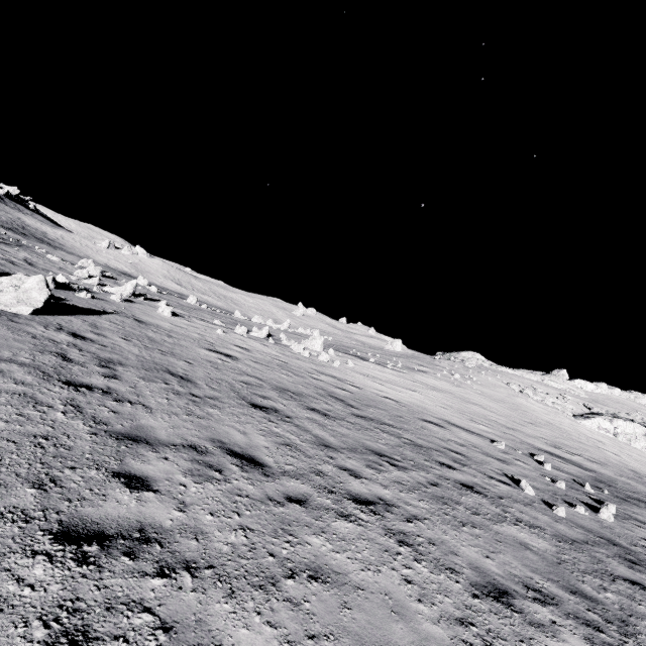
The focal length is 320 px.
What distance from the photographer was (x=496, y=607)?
4.21 meters

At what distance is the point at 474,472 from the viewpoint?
9.55 metres

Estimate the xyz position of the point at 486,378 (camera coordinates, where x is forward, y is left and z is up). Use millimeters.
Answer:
(38375, -19367, -6536)

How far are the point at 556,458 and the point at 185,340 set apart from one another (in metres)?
18.6

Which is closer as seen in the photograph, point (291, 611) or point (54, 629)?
point (54, 629)

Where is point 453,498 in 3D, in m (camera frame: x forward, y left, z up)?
(7.25, -2.93, -3.93)

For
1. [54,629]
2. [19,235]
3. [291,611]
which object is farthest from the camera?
[19,235]

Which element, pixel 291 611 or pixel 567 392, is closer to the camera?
pixel 291 611

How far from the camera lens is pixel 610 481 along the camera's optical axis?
49.2 feet

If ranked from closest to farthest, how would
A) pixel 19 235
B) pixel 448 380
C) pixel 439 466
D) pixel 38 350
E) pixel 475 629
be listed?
1. pixel 475 629
2. pixel 38 350
3. pixel 439 466
4. pixel 448 380
5. pixel 19 235

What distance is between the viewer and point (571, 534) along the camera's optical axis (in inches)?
295

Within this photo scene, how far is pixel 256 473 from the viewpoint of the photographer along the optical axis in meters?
5.38

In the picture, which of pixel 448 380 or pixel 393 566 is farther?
pixel 448 380

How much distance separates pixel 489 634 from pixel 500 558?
2.05 m

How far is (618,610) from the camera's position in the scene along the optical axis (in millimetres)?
5113

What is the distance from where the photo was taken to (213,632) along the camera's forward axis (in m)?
2.65

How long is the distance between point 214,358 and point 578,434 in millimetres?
31594

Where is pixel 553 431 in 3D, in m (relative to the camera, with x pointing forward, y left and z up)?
(25.19, -17.99, -8.46)

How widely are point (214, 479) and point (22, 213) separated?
4076 inches

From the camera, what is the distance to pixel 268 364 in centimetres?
1511

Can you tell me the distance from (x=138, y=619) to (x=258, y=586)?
1.11 m

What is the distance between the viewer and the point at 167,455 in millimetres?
4977

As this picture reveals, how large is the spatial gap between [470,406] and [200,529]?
22.8 metres
